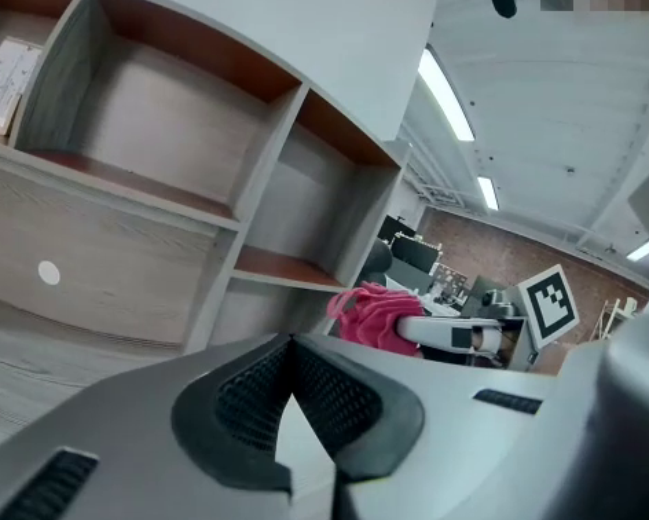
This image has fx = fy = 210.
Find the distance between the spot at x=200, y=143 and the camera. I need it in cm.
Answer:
27.2 cm
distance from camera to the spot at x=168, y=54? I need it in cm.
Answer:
17.2 cm
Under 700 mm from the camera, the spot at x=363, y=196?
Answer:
Yes
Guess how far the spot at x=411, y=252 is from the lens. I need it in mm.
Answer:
2491 mm
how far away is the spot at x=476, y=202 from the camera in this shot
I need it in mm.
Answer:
4026 mm
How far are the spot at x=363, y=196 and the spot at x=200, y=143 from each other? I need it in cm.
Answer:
34.5 cm
